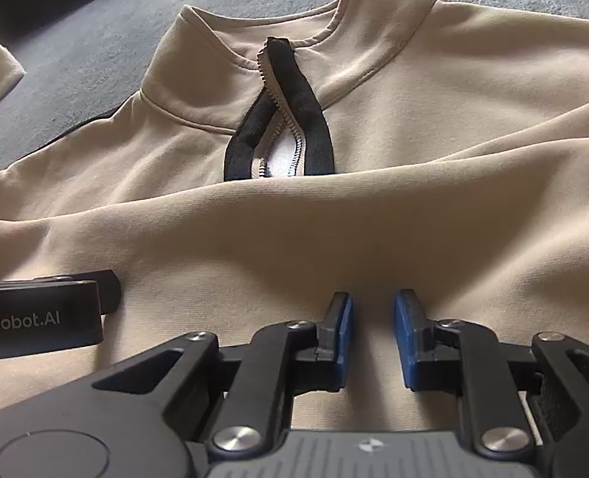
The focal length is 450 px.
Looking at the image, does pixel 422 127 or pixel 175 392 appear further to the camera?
pixel 422 127

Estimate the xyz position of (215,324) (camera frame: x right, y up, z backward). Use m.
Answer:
(-0.028, -0.030, -0.158)

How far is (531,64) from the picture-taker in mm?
191

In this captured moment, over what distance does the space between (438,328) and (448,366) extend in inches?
0.42

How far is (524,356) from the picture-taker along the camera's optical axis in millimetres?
80

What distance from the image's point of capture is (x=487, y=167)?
0.489 ft

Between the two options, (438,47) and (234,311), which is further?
(438,47)

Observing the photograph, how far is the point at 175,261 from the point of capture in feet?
0.568

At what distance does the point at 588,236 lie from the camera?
0.125m

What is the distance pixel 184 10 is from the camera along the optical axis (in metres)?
0.256

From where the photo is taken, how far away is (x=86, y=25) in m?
0.449

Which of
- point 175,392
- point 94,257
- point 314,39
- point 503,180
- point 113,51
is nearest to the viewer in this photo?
point 175,392

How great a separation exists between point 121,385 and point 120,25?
1.423ft

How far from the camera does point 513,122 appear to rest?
0.180 m

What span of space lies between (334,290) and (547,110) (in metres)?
0.126

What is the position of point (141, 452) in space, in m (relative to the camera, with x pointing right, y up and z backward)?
(-0.022, -0.029, -0.055)

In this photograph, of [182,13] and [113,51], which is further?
[113,51]

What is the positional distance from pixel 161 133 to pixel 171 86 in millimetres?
31

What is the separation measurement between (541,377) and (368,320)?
3.06 inches

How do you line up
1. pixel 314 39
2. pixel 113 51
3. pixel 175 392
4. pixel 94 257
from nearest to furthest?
1. pixel 175 392
2. pixel 94 257
3. pixel 314 39
4. pixel 113 51

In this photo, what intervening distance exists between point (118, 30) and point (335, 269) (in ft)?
1.228

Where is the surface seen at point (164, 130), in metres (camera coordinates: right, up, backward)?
(-0.074, 0.059, -0.242)

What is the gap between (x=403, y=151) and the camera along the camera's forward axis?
0.615ft
